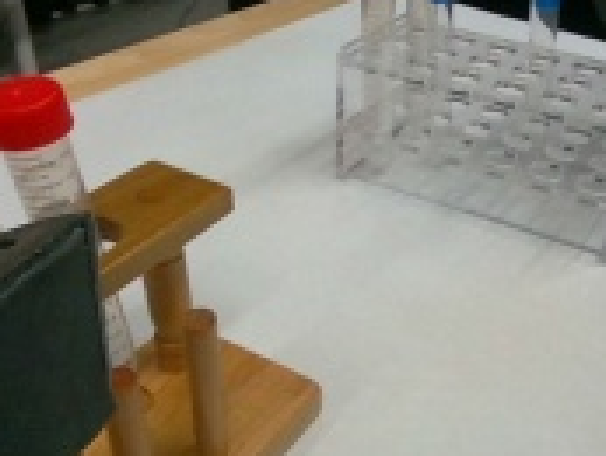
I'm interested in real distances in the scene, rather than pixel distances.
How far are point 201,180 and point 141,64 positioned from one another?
38.6 centimetres

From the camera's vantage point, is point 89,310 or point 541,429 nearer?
point 89,310

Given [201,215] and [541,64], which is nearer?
[201,215]

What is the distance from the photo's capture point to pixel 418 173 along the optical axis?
394 mm

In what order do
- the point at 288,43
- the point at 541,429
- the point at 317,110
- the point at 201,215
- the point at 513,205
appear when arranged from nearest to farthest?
1. the point at 201,215
2. the point at 541,429
3. the point at 513,205
4. the point at 317,110
5. the point at 288,43

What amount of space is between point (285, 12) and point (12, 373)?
681mm

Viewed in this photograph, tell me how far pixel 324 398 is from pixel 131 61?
16.03 inches

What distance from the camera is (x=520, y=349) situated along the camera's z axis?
0.997 ft

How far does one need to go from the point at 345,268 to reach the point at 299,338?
0.052 meters

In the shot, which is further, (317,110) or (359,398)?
(317,110)

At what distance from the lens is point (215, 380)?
22.7 centimetres

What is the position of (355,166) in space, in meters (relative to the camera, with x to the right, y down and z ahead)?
(0.030, -0.033, 0.414)

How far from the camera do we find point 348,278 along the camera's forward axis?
34.8cm

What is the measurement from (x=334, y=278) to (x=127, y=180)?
123 mm

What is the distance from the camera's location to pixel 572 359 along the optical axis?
0.980ft

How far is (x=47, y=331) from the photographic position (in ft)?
0.265

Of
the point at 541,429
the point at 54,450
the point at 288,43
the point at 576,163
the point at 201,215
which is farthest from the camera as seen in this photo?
the point at 288,43

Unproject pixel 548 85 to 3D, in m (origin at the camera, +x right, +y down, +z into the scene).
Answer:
(0.120, -0.069, 0.358)

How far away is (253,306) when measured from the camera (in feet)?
1.092

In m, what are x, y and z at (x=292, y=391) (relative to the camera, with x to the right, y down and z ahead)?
(-0.003, 0.057, 0.271)

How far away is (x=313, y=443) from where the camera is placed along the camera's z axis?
0.270 m

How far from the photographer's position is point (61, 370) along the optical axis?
0.274ft

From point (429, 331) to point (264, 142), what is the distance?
18.8 centimetres
